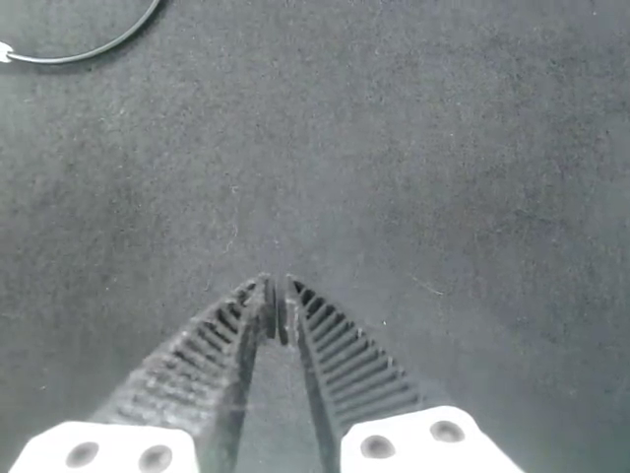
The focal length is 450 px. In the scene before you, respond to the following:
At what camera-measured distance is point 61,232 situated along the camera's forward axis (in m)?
0.200

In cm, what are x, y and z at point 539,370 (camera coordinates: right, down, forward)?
(10.1, 6.1, 19.7)

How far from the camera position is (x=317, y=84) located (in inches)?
8.02

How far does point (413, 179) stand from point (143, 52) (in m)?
0.136

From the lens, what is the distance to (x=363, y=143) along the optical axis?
0.202 metres

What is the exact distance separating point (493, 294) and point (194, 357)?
0.149 m

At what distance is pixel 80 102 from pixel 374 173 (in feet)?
0.449

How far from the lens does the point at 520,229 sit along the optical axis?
7.89 inches

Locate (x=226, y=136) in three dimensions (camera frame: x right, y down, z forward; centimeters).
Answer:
(-3.7, -4.2, 20.3)

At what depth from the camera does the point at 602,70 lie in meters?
0.204

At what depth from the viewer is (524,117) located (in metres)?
0.203

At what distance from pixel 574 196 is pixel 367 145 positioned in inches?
3.74

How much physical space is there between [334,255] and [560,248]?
10.1cm

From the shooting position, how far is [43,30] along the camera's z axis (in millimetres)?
205

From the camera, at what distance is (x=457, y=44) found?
0.671 ft

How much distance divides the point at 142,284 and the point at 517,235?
0.168 m

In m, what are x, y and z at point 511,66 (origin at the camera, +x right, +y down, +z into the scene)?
(0.091, -0.074, 0.204)

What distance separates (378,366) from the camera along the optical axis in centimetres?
9.3
